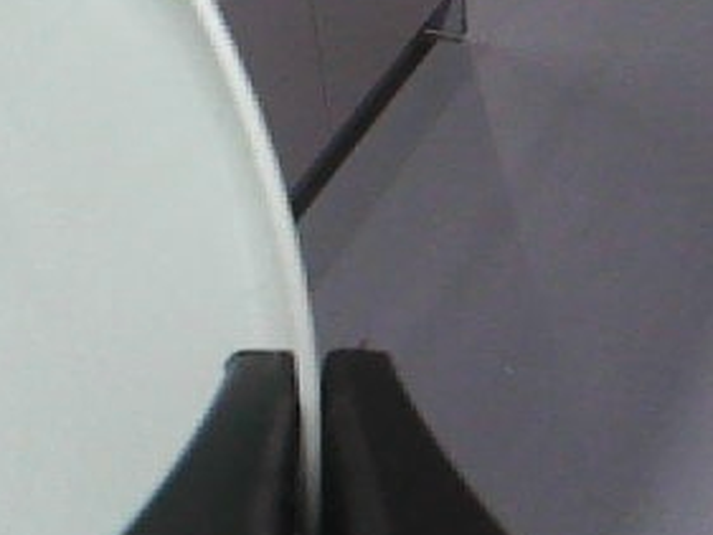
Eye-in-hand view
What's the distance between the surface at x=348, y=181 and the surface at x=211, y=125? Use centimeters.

158 cm

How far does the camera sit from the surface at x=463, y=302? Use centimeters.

154 cm

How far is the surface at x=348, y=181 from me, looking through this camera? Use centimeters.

172 cm

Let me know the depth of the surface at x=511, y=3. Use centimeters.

198 cm

